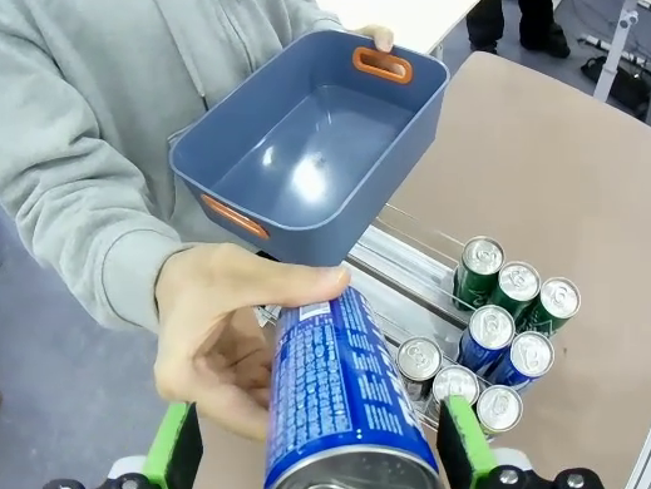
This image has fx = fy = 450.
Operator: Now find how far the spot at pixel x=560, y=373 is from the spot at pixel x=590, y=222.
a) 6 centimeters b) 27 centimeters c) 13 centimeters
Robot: b
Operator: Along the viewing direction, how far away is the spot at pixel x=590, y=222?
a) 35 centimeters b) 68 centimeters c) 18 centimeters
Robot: b
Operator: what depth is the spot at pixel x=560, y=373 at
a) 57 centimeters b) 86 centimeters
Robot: a
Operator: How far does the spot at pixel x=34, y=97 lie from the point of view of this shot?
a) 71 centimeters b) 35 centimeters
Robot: b
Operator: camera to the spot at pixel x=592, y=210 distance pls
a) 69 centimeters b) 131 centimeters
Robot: a
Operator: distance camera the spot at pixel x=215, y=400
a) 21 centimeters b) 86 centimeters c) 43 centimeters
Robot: a
